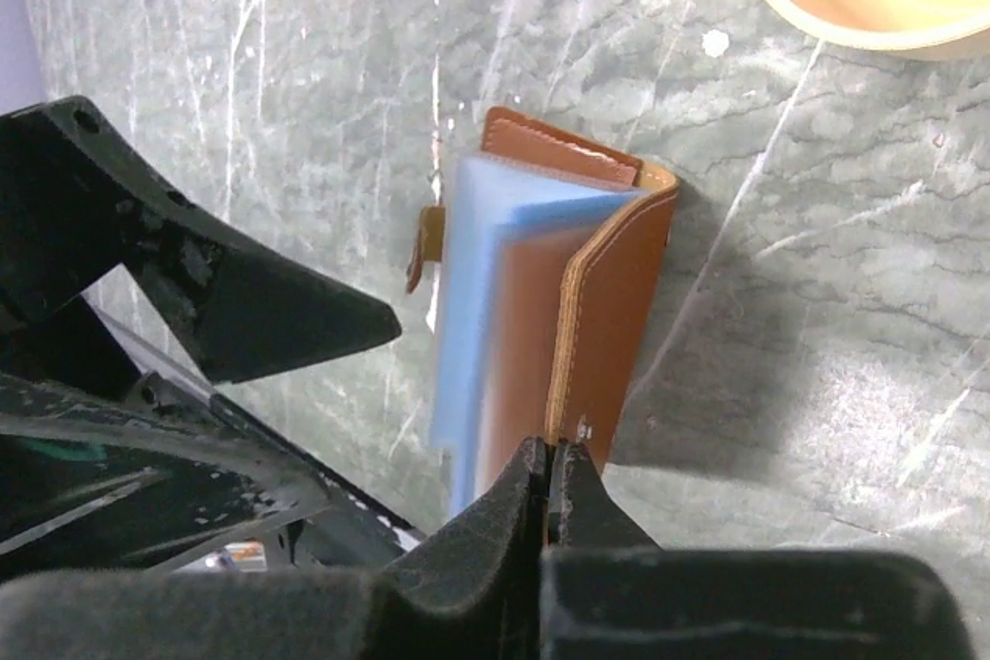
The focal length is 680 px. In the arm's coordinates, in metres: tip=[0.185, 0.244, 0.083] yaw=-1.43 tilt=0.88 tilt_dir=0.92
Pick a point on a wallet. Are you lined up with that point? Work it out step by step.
Wallet: pixel (545, 234)
Where the gripper would land if lowered vertically: (727, 378)
Error right in the picture ≈ -0.017 m
Error up in the picture ≈ 0.046 m
Picture right, in the arm's axes = (cos(yaw), sin(yaw)) = (cos(-1.43), sin(-1.43)) = (0.140, -0.990)
Picture up, in the arm's axes = (-sin(yaw), cos(yaw)) = (0.990, 0.140)
Move = error right × picture right + error up × picture up = -0.017 × (0.140, -0.990) + 0.046 × (0.990, 0.140) = (0.043, 0.023) m
Target = tip + move = (0.185, 0.244) + (0.043, 0.023) = (0.228, 0.267) m
Distance to move = √(0.043² + 0.023²) = 0.049 m
Lined up (within 0.02 m)? 0.049 ≥ 0.02, so no
